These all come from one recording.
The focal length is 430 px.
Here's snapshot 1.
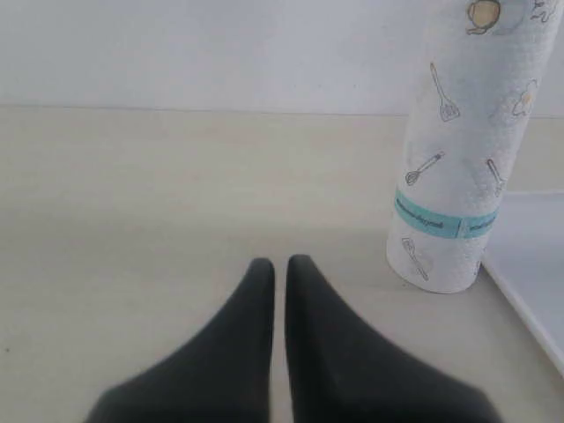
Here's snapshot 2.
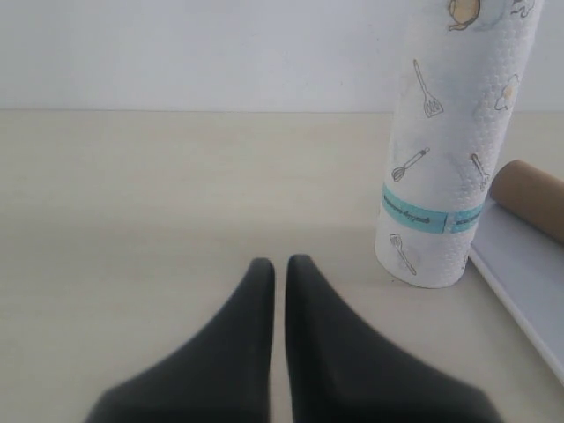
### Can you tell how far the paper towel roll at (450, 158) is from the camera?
roughly 11.9 inches

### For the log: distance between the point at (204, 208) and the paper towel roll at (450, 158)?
roughly 9.7 inches

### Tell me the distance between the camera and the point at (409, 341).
roughly 12.4 inches

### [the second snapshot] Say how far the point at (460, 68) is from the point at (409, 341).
roughly 7.5 inches

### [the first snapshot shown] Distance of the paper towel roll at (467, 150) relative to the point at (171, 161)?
roughly 13.7 inches

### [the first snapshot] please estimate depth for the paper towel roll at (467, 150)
roughly 11.6 inches

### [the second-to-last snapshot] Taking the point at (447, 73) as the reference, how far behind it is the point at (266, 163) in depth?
roughly 9.9 inches

